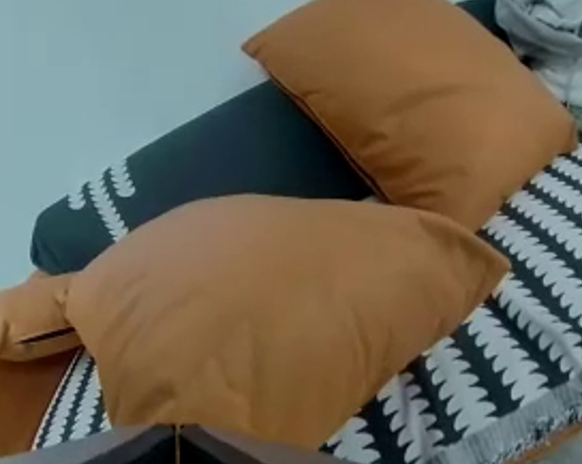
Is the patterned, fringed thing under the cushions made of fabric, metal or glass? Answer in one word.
Fabric
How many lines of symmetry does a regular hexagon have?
A regular hexagon has six lines of symmetry.
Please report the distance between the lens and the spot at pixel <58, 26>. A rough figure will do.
56 centimetres
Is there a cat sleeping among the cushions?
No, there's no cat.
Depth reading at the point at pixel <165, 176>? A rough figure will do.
68 centimetres
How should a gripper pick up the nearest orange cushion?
Pinch a corner or a fold of the fabric firmly and lift it gently, since it's soft and will change shape.
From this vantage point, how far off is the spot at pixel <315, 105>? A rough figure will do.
59 centimetres
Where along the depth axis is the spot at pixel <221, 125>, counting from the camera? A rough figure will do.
69 centimetres
